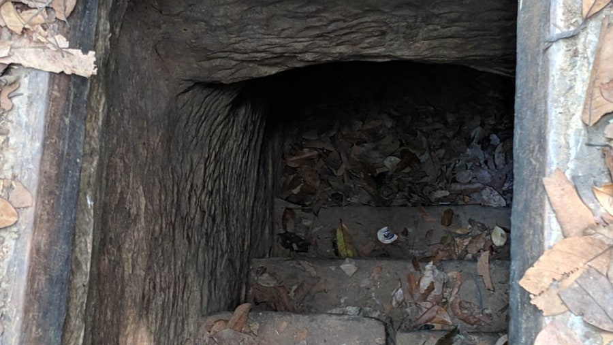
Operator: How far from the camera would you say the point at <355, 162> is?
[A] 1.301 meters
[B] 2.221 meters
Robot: B
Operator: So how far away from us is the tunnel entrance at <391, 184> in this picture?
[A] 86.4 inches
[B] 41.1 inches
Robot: A
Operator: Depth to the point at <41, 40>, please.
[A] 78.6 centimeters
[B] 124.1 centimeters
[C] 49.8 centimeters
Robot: B
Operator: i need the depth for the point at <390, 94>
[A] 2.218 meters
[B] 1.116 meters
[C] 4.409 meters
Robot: A
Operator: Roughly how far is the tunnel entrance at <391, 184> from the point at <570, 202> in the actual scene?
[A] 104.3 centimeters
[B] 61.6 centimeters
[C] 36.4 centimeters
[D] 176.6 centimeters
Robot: A
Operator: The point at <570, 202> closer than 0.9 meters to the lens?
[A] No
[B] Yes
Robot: A
